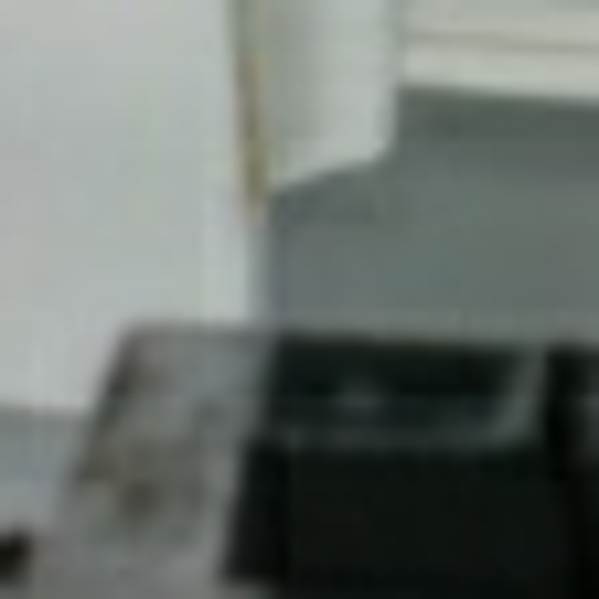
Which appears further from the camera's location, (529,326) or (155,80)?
(529,326)

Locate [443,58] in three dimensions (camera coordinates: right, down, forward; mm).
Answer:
(9, -15, 102)

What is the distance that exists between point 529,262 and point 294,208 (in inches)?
0.73

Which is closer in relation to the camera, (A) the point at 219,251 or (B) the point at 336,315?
(A) the point at 219,251

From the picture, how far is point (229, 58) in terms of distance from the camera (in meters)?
0.082

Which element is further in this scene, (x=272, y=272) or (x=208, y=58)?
(x=272, y=272)

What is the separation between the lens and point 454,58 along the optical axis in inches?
4.01

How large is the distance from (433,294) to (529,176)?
0.012 m

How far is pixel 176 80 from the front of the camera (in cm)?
8.3

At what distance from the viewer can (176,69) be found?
0.271ft

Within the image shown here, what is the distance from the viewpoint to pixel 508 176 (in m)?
0.119

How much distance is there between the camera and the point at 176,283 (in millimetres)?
89

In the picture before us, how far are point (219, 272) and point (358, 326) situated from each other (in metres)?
0.039

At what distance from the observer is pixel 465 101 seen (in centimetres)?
11.6

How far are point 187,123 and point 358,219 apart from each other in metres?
0.039

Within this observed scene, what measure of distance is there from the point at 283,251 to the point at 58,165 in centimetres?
3.8

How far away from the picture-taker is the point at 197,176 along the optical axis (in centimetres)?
8.6

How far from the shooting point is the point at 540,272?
0.123m

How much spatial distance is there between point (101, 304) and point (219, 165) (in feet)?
0.037

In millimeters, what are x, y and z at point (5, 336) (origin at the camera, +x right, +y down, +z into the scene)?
(-16, 2, 93)

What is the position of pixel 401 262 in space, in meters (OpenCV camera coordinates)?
(0.008, -0.003, 0.123)
